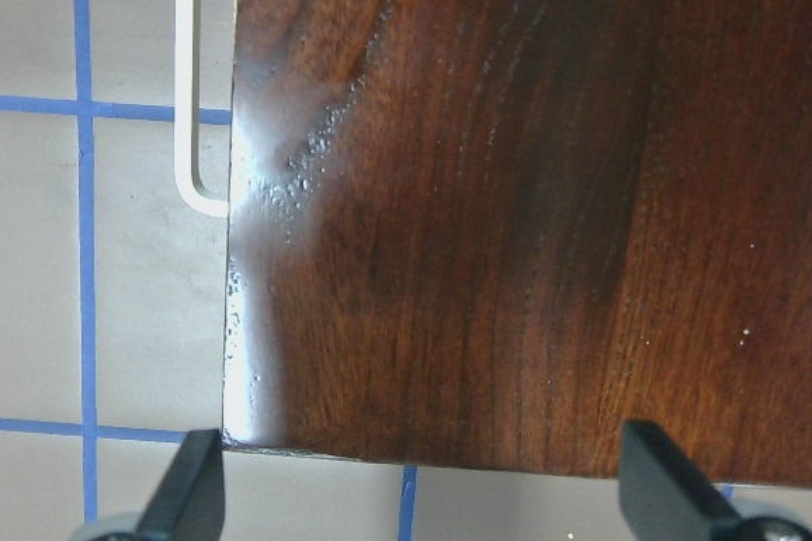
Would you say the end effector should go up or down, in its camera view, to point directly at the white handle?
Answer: up
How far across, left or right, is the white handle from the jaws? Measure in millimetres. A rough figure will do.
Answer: 89 millimeters left
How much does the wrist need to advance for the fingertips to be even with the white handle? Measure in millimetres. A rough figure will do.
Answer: 128 millimeters
